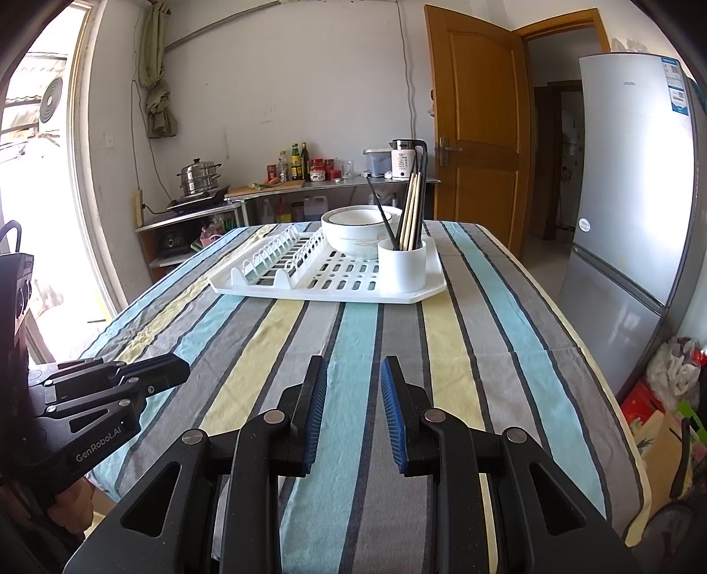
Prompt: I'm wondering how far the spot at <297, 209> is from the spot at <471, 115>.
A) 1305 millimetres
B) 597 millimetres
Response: A

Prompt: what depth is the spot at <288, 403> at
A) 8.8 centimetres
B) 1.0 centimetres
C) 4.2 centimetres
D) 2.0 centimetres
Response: A

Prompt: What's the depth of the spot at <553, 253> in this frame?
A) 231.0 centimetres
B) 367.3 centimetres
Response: A

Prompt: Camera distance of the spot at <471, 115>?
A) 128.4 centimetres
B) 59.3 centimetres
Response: A

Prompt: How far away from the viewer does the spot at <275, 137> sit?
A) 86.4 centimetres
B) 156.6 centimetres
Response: B

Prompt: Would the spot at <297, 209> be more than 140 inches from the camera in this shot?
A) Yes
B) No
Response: B

